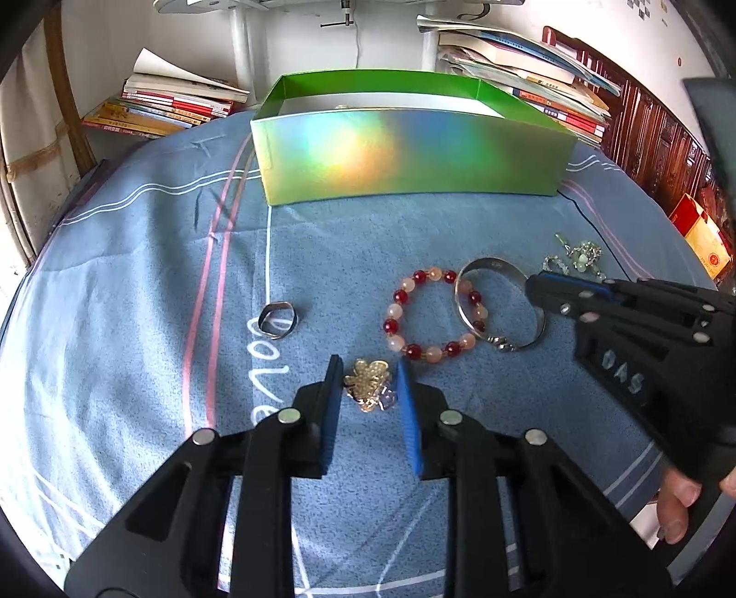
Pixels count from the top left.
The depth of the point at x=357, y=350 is 0.138m.
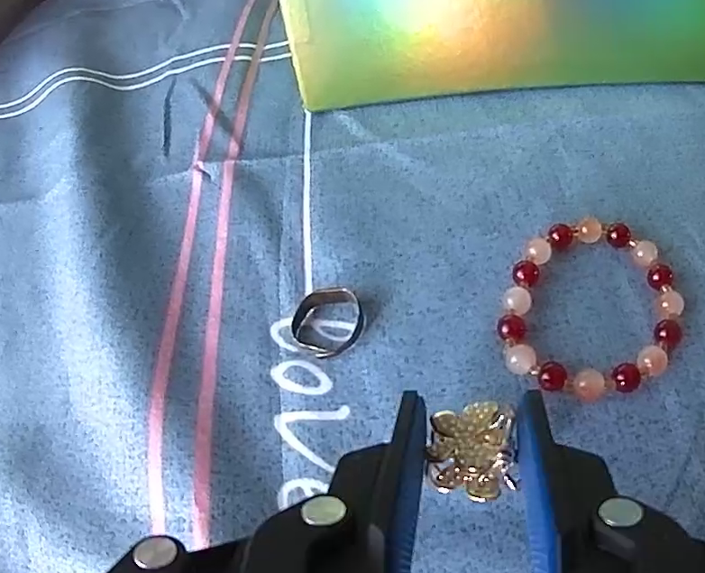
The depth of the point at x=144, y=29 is 0.325m.
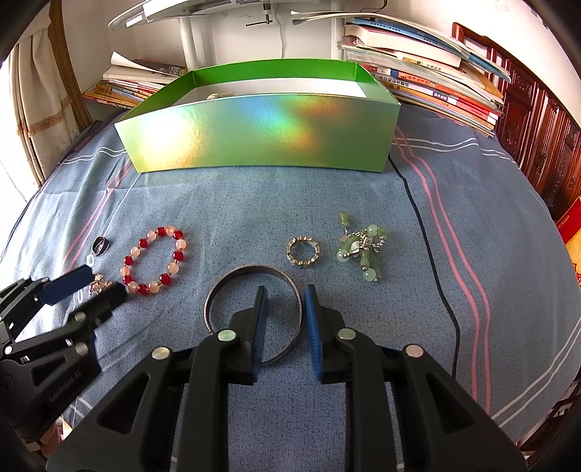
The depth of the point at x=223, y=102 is 0.152m.
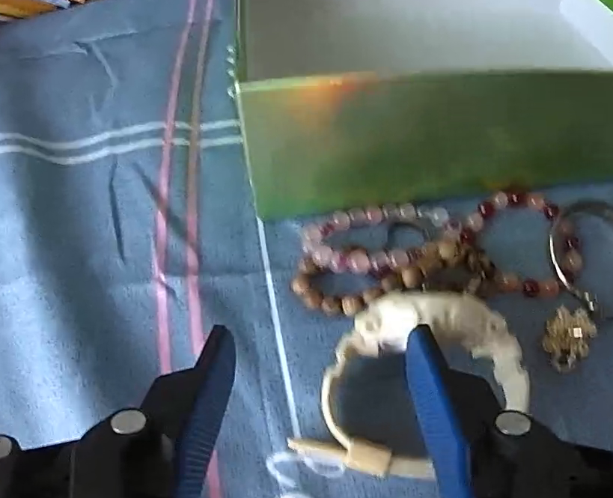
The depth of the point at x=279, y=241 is 0.199m.
